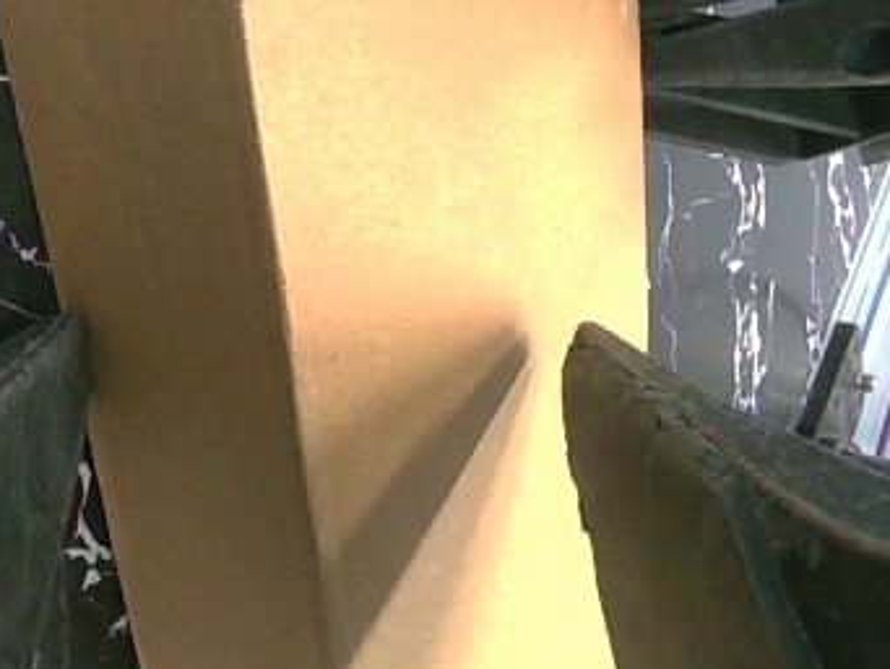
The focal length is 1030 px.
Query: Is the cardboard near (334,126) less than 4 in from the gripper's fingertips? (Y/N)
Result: Y.
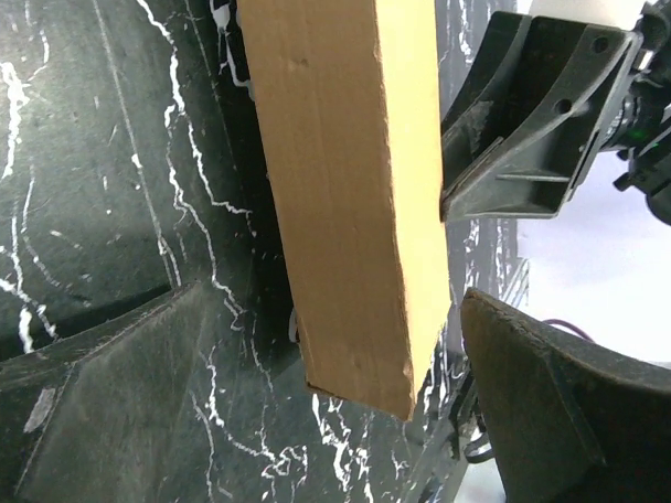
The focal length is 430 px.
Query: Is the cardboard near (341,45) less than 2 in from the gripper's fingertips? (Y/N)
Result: N.
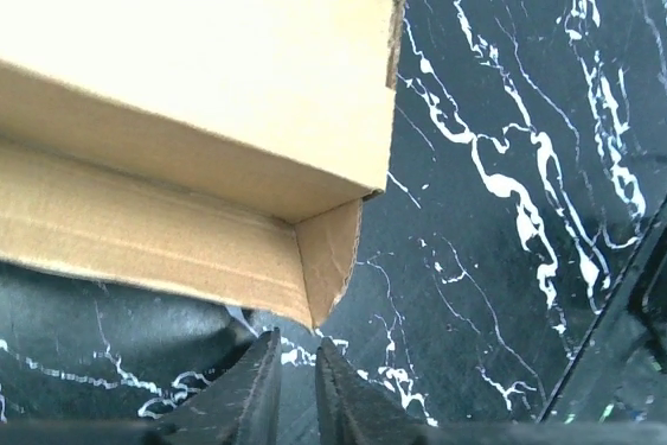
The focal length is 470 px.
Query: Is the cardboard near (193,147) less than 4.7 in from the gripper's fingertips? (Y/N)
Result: Y.
